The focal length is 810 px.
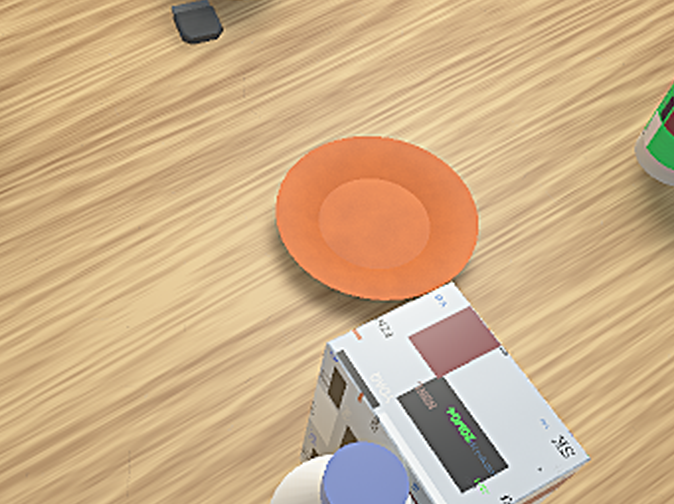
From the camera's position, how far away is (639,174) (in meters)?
0.65

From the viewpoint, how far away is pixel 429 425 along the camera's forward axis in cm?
34.6

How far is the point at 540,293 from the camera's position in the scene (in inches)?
22.81

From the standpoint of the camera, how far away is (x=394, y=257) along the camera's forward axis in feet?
1.89

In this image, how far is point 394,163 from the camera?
24.31 inches

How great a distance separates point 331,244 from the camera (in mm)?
578

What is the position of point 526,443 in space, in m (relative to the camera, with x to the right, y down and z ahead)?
(0.079, 0.081, 0.347)

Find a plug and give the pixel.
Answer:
(196, 22)

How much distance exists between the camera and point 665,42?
73.9 centimetres

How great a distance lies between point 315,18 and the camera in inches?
28.06
